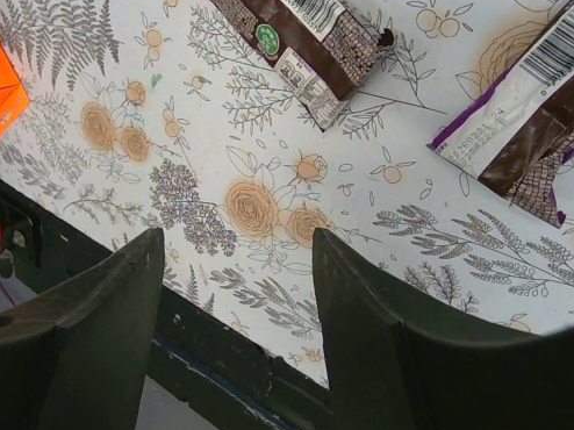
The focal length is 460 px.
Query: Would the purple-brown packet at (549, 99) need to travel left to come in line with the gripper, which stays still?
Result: yes
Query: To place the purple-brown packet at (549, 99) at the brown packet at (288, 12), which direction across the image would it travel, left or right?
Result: left
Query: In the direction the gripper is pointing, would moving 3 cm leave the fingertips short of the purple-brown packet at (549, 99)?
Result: yes
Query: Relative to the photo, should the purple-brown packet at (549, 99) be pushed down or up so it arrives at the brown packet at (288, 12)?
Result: up
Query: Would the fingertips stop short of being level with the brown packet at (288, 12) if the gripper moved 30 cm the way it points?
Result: no
